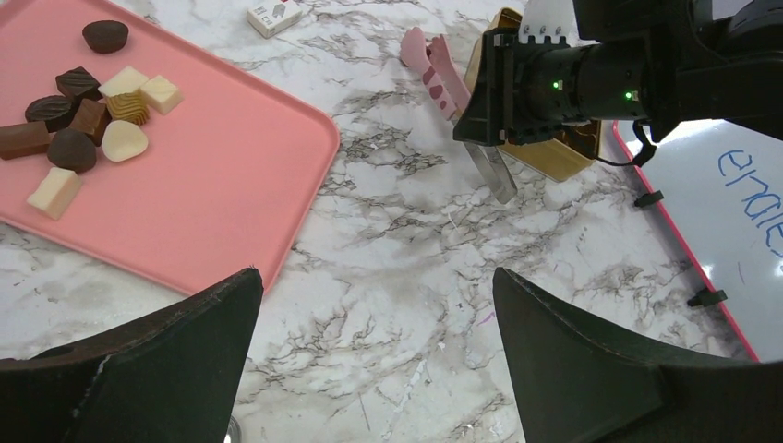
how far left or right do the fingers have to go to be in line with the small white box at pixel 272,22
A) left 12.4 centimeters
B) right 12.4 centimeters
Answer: A)
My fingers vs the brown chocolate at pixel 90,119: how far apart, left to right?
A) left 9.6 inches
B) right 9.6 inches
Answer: A)
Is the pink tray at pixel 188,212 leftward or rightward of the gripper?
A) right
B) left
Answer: B)
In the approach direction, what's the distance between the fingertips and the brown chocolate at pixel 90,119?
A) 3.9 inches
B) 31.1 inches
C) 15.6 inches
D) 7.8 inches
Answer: D)
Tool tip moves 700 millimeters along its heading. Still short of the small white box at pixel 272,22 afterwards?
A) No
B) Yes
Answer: A)
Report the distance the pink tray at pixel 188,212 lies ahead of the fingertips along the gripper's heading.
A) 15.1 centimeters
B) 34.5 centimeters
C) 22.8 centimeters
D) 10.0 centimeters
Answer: A)
